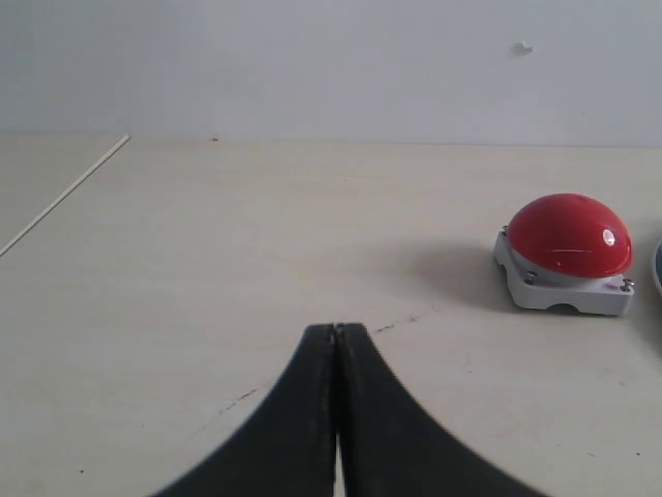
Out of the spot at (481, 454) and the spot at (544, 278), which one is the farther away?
Looks like the spot at (544, 278).
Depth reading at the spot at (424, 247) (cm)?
That's 48.2 cm.
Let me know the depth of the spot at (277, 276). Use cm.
44.7 cm from the camera.
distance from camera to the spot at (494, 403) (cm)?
Around 33.2 cm.
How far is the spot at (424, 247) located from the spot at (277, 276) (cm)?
14.2 cm or so.
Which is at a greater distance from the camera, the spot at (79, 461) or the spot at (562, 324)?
Farther: the spot at (562, 324)
